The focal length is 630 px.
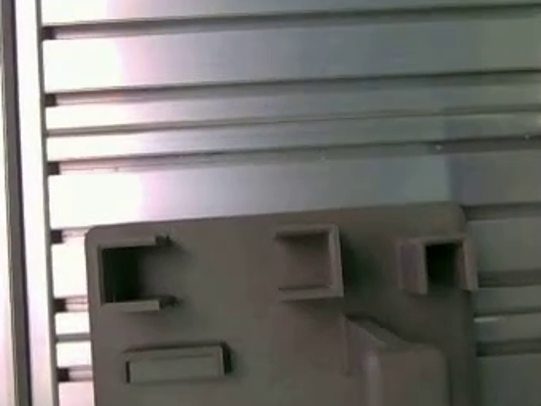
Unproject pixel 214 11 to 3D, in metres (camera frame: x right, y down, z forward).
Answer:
(-0.033, -0.112, 0.376)

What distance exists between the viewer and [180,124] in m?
0.37

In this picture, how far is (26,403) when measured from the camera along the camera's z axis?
360mm

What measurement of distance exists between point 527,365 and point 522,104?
153 millimetres

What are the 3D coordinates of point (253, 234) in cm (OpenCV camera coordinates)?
(-0.9, 1.8, 35.8)

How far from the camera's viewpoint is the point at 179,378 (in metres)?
0.34

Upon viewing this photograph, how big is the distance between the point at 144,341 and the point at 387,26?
23.1 cm

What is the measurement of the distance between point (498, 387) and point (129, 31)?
300 mm

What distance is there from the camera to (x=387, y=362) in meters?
0.22

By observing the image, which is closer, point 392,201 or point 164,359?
point 164,359

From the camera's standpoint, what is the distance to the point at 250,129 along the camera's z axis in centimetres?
37.0

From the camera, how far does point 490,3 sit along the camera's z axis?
0.38 metres

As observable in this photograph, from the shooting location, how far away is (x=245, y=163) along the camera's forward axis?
0.37 metres

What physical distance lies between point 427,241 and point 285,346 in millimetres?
99

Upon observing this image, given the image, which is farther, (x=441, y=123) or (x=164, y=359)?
(x=441, y=123)

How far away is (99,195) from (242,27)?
0.422ft

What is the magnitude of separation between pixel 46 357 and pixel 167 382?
7.2 cm

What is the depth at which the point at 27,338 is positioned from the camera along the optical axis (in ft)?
1.19

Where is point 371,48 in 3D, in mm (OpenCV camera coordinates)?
(59, -90, 375)

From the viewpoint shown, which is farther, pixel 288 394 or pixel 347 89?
pixel 347 89

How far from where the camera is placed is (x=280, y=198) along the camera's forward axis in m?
0.37
